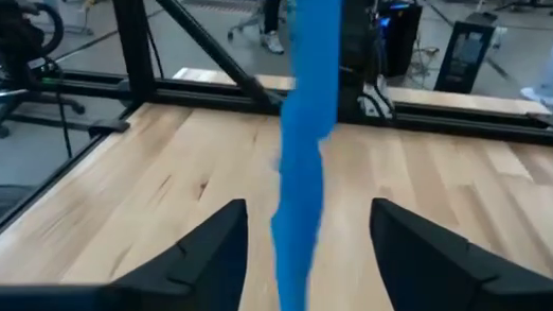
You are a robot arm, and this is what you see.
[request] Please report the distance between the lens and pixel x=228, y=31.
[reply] About 348.5 centimeters
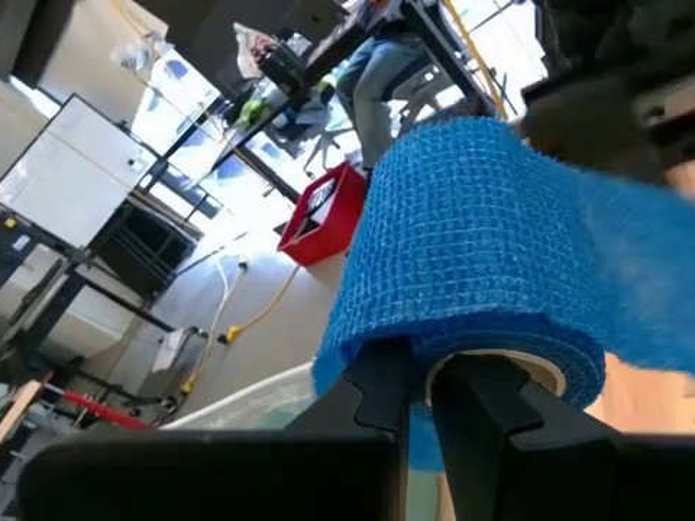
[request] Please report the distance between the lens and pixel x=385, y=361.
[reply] About 8.1 centimeters
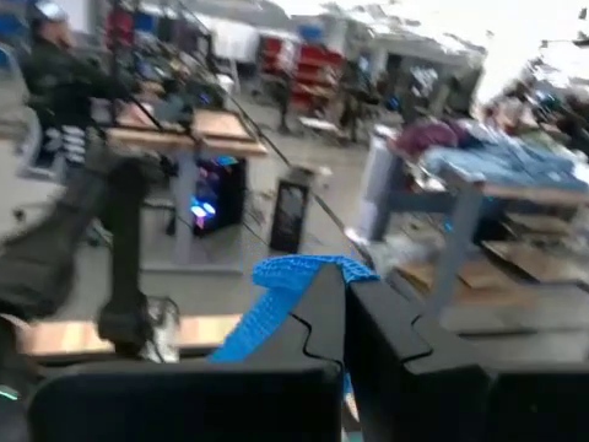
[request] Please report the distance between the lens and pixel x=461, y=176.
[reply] About 141.9 centimeters
